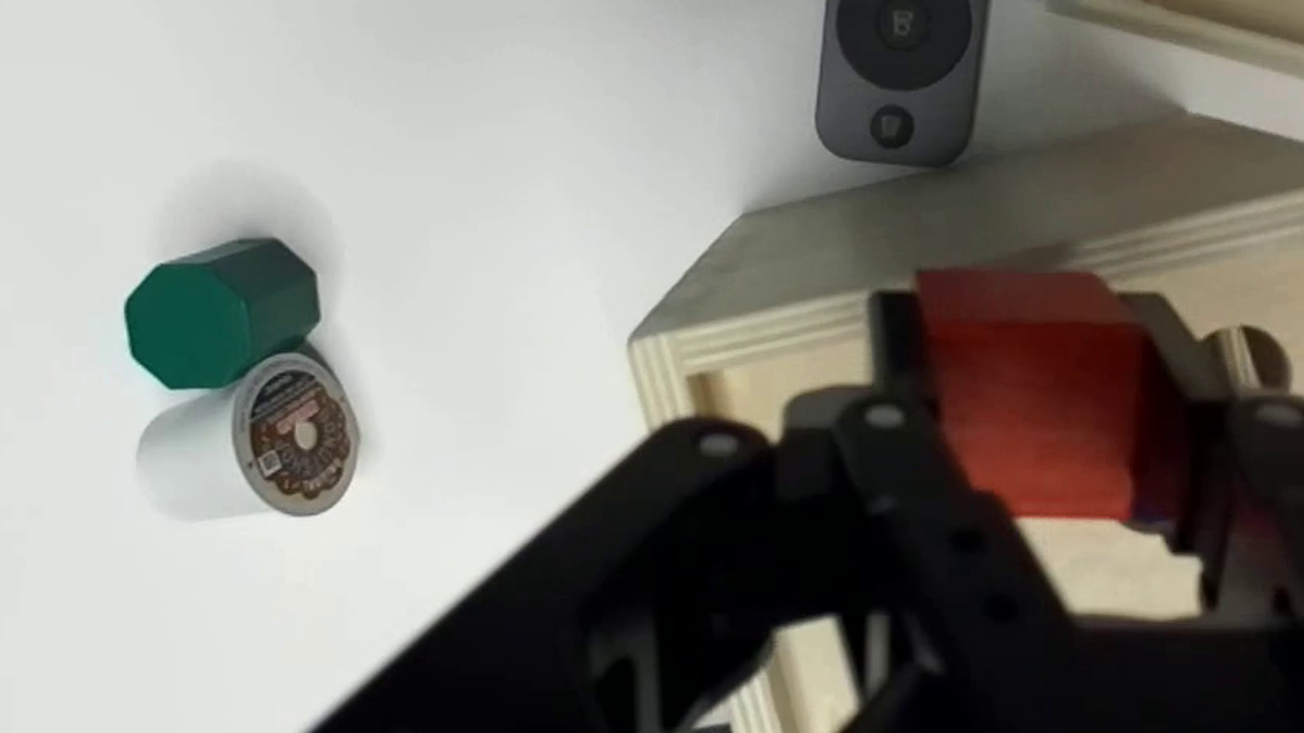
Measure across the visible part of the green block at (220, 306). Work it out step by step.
Actual size ≈ 3.7 cm
Edges: (203, 252), (242, 375)
Size in the image = √((242 − 203)² + (375 − 252)²) = 129 px
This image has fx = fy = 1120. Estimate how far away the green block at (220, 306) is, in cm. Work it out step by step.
Depth = focal length × actual size / size in the image = 1120 × 3.7 / 129 = 32.1 cm
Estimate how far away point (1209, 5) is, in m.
0.321
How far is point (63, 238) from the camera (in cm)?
36.7
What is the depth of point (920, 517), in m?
0.100
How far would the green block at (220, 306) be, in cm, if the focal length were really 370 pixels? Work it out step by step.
Depth = focal length × actual size / size in the image = 370 × 3.7 / 129 = 10.6 cm
